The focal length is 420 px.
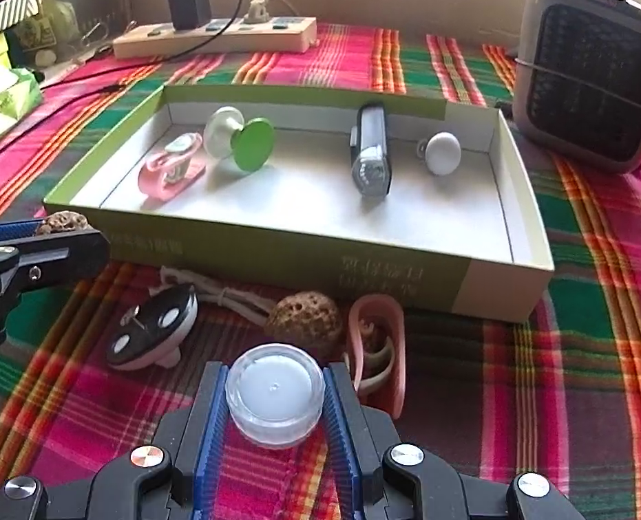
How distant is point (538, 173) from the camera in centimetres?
26.5

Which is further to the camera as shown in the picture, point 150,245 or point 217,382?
point 150,245

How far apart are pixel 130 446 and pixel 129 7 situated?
2.354 ft

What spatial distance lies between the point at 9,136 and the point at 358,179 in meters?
0.34

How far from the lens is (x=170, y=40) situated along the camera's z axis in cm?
43.7

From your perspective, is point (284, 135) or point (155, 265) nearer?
point (155, 265)

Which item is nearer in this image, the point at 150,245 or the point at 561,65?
the point at 150,245

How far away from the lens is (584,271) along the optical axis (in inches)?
7.93

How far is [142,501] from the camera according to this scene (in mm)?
65

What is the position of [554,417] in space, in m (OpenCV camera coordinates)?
(0.097, 0.063, 0.145)

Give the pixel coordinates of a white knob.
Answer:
(441, 153)

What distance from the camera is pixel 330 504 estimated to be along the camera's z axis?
0.13m

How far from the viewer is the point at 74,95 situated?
37.4 centimetres

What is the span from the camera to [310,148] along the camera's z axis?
10.71 inches

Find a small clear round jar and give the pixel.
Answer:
(272, 403)

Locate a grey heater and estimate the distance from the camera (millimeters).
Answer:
(593, 75), 230 millimeters

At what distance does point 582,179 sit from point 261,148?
226mm

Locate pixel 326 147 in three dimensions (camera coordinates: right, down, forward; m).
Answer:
(0.004, -0.074, 0.273)

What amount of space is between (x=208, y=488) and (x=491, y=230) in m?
0.20

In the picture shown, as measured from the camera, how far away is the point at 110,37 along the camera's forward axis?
55.5 centimetres
